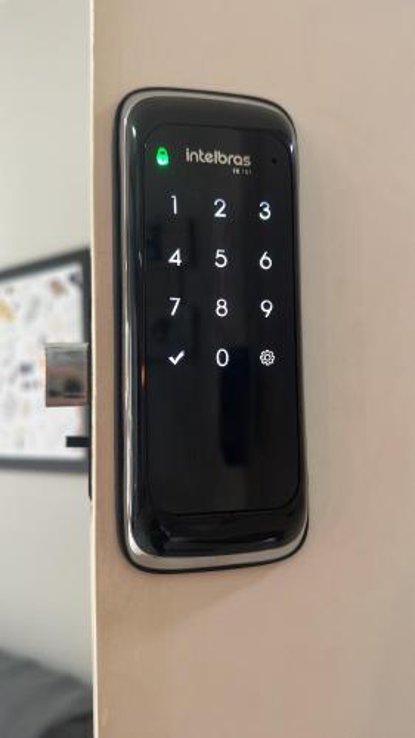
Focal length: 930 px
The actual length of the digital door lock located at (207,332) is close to 6 inches.
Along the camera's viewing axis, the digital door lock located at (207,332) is 13 inches out.
